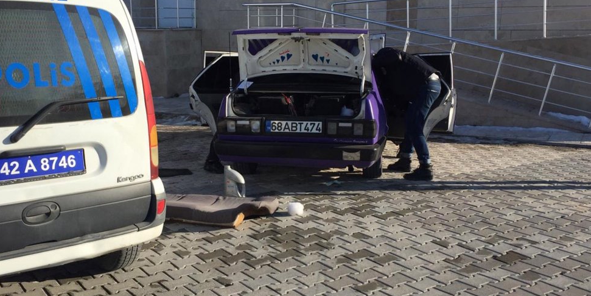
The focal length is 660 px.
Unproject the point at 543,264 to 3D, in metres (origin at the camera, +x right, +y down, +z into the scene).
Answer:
(1.86, 0.87, 5.02)

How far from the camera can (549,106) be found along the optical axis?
1229 centimetres

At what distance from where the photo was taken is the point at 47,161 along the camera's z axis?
385 cm

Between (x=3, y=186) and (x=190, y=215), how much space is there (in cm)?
234

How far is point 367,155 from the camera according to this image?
6909 millimetres

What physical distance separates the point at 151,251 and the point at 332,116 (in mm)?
2875

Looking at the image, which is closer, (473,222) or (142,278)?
(142,278)

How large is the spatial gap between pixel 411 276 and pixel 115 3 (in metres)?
2.76

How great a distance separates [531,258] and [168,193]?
3.57 metres

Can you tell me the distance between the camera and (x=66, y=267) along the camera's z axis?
483cm

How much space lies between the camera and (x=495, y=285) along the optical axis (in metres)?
4.60

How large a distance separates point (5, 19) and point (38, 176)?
0.92 metres

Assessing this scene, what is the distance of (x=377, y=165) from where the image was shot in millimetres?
7671

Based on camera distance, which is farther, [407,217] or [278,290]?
[407,217]

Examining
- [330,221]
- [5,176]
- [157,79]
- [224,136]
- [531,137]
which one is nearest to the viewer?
[5,176]

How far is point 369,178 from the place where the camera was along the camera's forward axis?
25.6 ft

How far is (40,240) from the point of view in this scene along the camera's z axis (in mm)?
3861

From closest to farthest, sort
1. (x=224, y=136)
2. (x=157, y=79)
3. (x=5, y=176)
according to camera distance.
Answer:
1. (x=5, y=176)
2. (x=224, y=136)
3. (x=157, y=79)

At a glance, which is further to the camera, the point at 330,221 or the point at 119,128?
the point at 330,221

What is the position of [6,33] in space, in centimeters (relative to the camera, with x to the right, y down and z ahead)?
(-162, -65, 366)

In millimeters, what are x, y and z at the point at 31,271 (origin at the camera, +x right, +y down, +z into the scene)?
(-1918, 897, 4722)

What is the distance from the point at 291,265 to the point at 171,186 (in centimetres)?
285

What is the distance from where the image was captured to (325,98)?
24.6 ft
